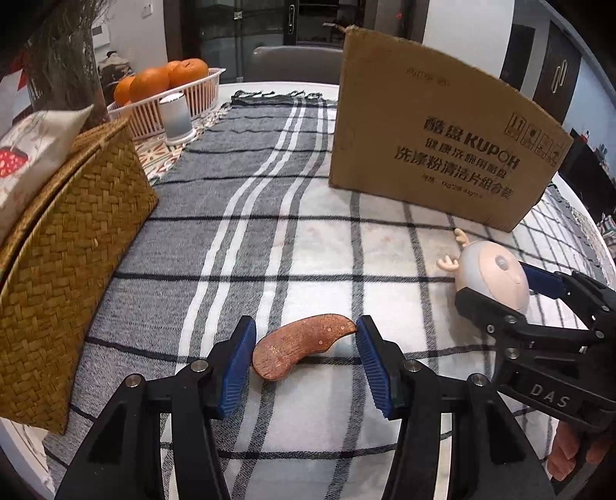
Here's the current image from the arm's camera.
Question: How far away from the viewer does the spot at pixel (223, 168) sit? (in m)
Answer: 0.233 m

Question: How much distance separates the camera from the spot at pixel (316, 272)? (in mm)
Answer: 164 mm

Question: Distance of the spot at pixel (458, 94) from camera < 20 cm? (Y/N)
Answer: Y

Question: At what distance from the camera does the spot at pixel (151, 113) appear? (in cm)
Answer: 26.6 cm

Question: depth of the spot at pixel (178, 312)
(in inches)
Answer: 5.5 in

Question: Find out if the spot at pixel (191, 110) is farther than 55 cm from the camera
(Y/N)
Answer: N

